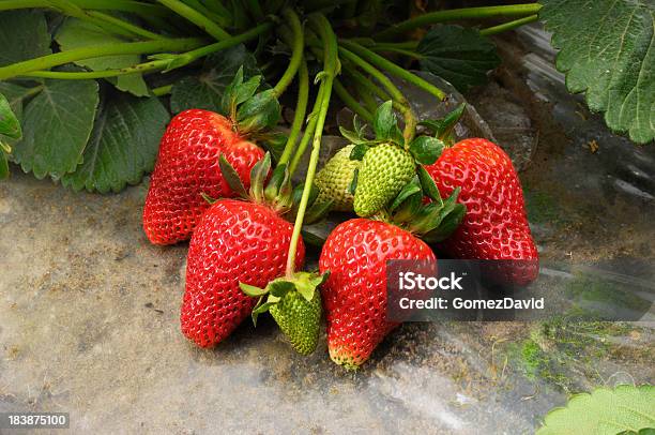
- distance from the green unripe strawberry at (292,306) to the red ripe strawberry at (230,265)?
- The actual distance between the green unripe strawberry at (292,306) and the red ripe strawberry at (230,265) is close to 2.5 cm.
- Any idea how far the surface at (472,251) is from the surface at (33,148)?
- A string stretched from the surface at (472,251) to the surface at (33,148) would measure 16.5 cm.
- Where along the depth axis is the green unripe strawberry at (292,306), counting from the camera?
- The green unripe strawberry at (292,306) lies at roughly 38.1 cm from the camera.
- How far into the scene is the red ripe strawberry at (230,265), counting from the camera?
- The red ripe strawberry at (230,265) is at a depth of 39.2 cm.
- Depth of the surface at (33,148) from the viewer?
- The depth of the surface at (33,148) is 46.4 cm.
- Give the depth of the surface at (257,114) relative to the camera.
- The camera sees the surface at (257,114) at a depth of 42.0 cm.
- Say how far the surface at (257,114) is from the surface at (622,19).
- Taking depth into account, the surface at (257,114) and the surface at (622,19) are 12.3 cm apart.
